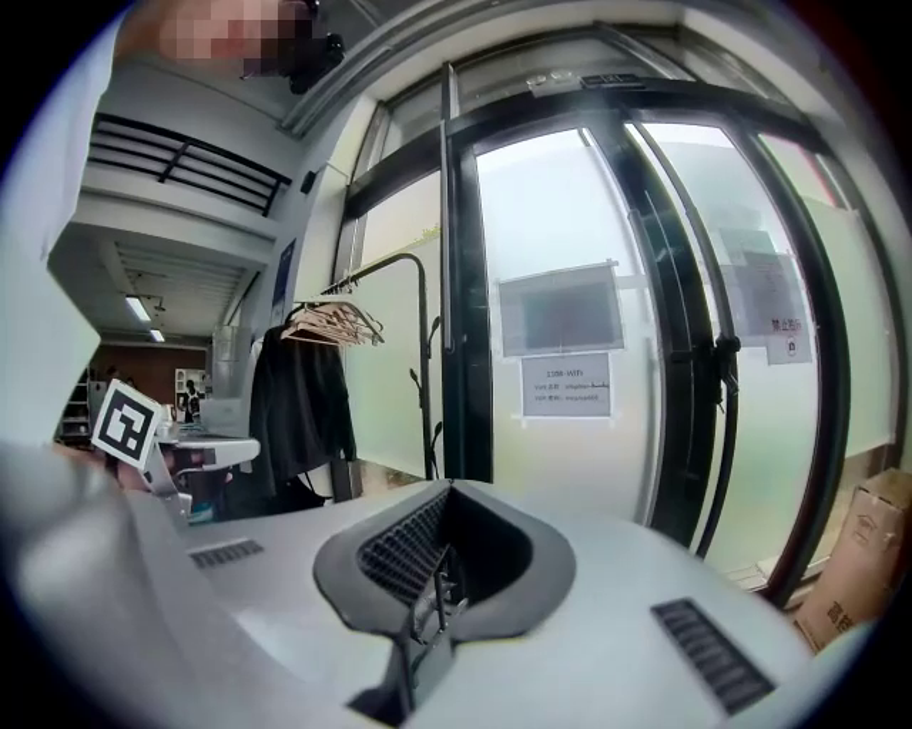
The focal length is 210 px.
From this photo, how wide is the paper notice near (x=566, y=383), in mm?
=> 208 mm
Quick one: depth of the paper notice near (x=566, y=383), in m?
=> 0.676 m
